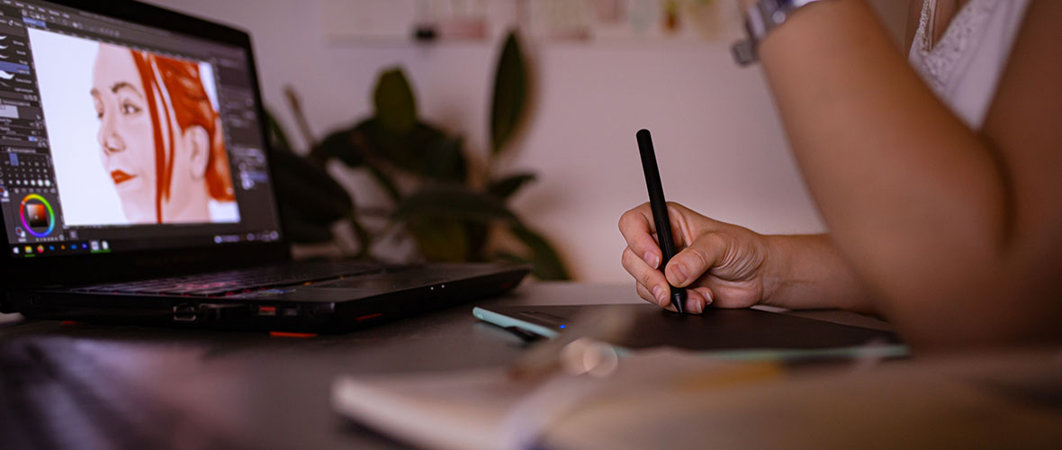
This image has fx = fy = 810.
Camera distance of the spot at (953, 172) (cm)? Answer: Somewhere near 44.3 cm.
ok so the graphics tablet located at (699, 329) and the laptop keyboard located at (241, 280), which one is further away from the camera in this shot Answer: It's the laptop keyboard.
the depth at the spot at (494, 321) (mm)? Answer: Its depth is about 598 mm.
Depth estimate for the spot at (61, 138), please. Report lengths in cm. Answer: About 72.0 cm.
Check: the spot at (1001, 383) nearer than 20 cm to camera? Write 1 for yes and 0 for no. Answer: 0
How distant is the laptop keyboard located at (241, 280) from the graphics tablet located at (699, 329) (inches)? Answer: Just about 15.6 in.
